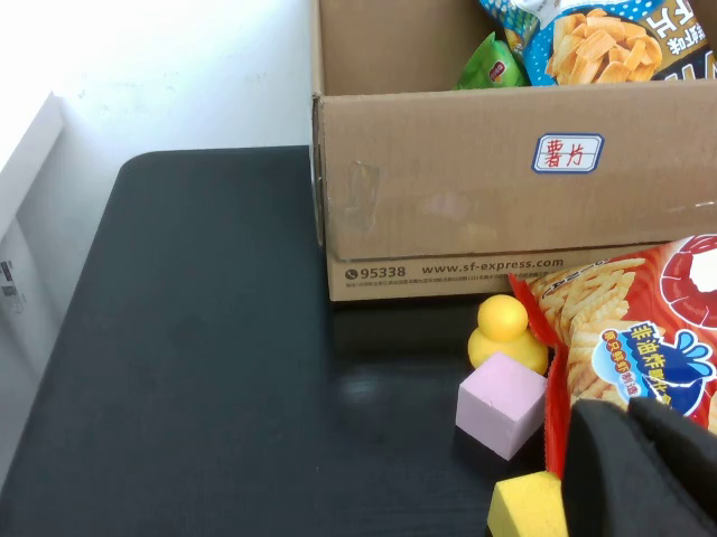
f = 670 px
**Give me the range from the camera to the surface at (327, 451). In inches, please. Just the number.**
14.6

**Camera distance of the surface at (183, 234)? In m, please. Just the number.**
0.529

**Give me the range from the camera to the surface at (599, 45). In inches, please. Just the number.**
17.5

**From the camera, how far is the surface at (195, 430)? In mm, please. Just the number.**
385

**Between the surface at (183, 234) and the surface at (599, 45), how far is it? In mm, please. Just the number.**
328

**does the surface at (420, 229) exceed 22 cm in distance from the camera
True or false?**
true

